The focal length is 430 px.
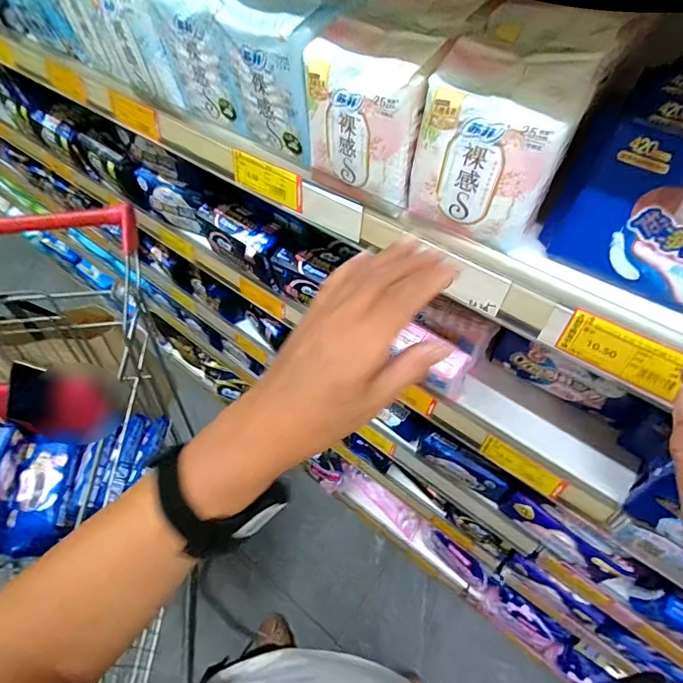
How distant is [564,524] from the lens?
56.9cm

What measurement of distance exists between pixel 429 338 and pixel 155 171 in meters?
0.501

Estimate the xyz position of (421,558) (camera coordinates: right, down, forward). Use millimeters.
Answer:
(206, 559, 1101)

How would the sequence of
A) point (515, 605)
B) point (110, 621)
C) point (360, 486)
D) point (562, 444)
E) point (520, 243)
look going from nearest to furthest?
point (110, 621) → point (520, 243) → point (562, 444) → point (515, 605) → point (360, 486)

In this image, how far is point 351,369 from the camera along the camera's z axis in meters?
0.251

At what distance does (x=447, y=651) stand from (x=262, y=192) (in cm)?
131.2

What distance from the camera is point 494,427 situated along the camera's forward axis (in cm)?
51.8

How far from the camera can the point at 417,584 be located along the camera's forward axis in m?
1.181

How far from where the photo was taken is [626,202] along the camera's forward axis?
0.278 metres

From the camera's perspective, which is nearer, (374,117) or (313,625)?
(374,117)

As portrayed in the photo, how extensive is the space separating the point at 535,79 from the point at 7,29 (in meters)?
0.735

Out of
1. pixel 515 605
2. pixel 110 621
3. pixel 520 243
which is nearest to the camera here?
pixel 110 621

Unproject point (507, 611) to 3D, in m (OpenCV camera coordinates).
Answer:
(0.359, 0.586, 0.925)

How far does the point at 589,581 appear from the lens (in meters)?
0.613

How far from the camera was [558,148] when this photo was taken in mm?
265

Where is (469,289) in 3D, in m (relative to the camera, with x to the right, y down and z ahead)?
(0.106, -0.043, 0.354)

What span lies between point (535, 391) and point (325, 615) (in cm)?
99.2

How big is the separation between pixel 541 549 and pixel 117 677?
73.2 cm

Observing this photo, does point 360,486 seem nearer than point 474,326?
No

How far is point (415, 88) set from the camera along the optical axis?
0.288 metres

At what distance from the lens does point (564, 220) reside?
31.1cm

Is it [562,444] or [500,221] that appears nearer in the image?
[500,221]

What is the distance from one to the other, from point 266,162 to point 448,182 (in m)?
0.200
